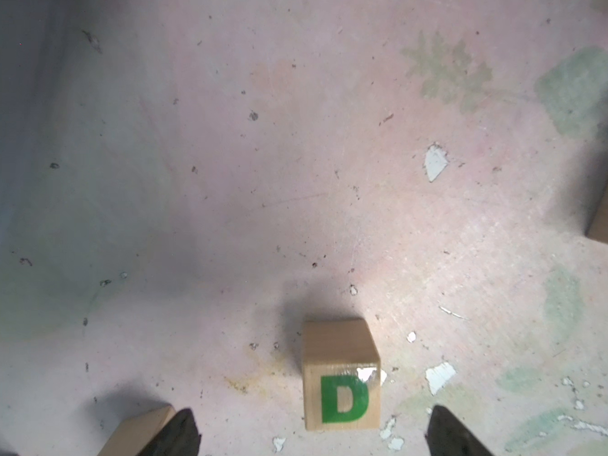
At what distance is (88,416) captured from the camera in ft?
0.478

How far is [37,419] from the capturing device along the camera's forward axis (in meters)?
0.146

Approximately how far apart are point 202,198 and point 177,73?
0.043 meters

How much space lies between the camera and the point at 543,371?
0.452 ft

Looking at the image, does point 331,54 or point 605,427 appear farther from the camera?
point 605,427

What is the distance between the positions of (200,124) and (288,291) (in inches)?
2.80

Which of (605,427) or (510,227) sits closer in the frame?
(510,227)

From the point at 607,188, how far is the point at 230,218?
0.494 ft

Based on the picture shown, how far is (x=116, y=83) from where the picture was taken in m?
0.113

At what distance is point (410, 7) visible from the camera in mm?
107

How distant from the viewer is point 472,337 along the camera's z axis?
134 mm

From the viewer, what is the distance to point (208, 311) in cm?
13.3

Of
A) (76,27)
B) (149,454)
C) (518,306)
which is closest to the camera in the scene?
(149,454)

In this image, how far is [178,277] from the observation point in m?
0.130

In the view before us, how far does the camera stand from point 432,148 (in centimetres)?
11.7

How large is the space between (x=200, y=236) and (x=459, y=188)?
106 millimetres

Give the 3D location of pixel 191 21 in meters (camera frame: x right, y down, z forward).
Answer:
(-0.039, -0.067, 0.109)

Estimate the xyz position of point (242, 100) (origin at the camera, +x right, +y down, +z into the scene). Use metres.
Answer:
(-0.022, -0.043, 0.114)

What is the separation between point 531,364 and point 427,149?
0.107m

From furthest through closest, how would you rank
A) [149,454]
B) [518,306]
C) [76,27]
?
[518,306] > [76,27] > [149,454]

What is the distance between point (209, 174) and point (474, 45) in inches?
4.19

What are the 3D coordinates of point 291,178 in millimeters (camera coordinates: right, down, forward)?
(-5, -18, 120)
